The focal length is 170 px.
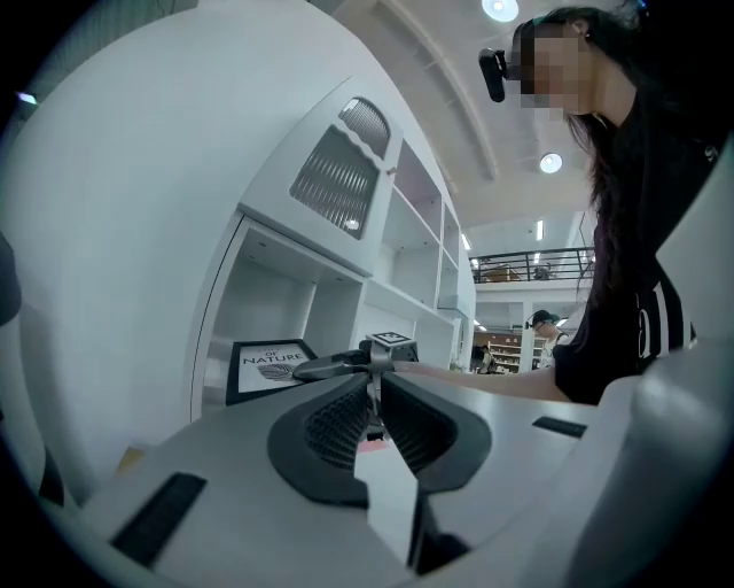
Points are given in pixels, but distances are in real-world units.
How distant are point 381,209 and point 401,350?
356 millimetres

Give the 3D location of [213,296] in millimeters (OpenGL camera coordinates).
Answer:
(-217, -7, -196)

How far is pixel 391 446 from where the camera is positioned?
486mm

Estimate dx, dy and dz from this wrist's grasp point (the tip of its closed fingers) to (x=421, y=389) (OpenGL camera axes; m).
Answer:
(0.019, 0.003, 0.030)

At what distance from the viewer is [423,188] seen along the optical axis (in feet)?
2.69

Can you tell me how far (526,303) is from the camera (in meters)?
2.94

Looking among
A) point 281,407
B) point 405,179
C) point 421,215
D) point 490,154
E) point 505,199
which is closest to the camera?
point 281,407

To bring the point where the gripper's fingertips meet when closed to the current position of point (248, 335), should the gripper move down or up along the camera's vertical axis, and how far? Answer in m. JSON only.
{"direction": "down", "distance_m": 0.070}

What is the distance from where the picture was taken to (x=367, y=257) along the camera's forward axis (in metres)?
0.39

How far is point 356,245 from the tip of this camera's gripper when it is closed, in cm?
30.2

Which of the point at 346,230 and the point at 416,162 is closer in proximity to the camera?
the point at 346,230

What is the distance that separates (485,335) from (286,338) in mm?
6486

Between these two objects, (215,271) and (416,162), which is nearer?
(215,271)

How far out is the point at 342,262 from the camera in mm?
354

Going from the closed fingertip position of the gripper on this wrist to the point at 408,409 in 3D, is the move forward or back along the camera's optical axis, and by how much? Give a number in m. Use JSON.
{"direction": "back", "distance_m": 0.030}

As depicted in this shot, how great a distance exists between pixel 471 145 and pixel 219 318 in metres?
5.89

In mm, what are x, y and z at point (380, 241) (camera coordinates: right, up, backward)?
(30, 126, -424)

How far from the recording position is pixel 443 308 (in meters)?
0.70

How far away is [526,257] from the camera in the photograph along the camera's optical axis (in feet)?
11.01

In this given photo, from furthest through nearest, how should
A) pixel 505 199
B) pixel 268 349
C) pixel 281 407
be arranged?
pixel 505 199
pixel 268 349
pixel 281 407

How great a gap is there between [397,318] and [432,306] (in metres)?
0.27

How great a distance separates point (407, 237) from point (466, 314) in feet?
1.49

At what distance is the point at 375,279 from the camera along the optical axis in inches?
16.99

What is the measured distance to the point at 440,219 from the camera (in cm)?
79.4

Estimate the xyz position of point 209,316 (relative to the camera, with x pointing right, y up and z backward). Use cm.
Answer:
(-22.1, -3.4, -19.0)

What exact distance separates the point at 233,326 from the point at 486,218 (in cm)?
615.6

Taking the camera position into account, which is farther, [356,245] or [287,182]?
[356,245]
